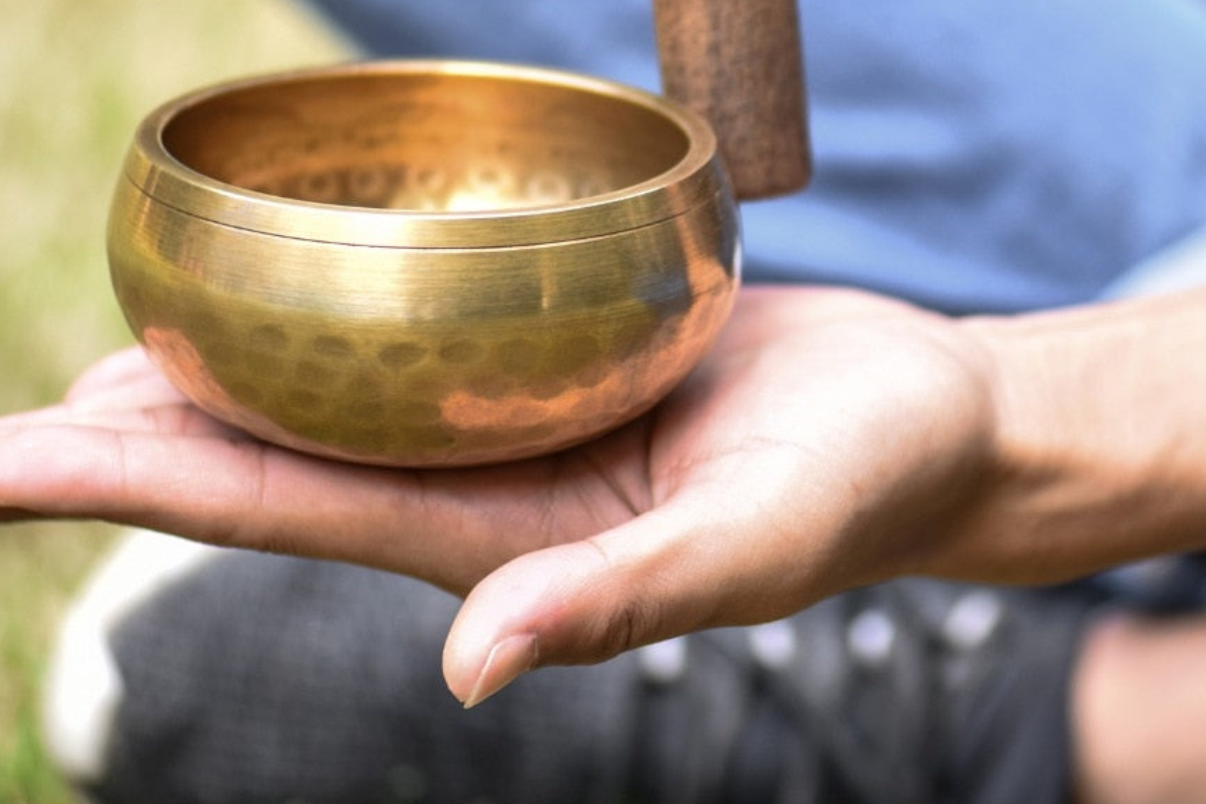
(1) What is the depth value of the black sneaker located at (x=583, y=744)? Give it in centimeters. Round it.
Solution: 61 centimeters.
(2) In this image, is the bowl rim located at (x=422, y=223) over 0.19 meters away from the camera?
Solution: yep
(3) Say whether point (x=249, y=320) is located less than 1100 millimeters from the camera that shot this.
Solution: yep
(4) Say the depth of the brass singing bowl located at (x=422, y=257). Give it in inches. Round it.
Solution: Its depth is about 18 inches.
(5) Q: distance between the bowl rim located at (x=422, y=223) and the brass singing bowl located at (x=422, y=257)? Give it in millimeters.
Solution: About 5 millimeters apart.
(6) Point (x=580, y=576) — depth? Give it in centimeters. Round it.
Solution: 42 centimeters, roughly.
